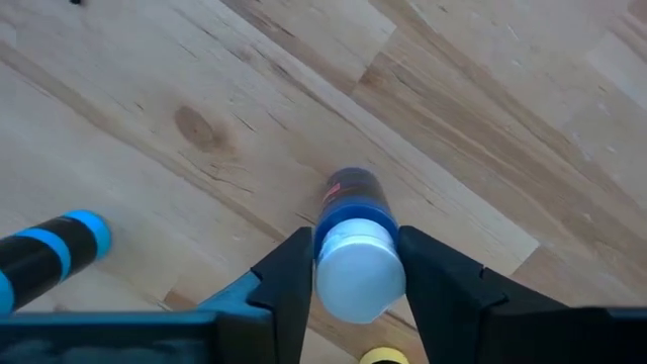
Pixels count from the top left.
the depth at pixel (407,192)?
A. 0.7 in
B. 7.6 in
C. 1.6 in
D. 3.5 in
B. 7.6 in
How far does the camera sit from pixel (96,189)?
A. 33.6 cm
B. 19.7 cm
B. 19.7 cm
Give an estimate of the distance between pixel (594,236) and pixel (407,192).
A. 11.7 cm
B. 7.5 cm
A. 11.7 cm
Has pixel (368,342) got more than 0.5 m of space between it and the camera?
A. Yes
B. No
B. No
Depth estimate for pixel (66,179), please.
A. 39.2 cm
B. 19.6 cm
B. 19.6 cm
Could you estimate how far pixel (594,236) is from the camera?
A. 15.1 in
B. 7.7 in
B. 7.7 in
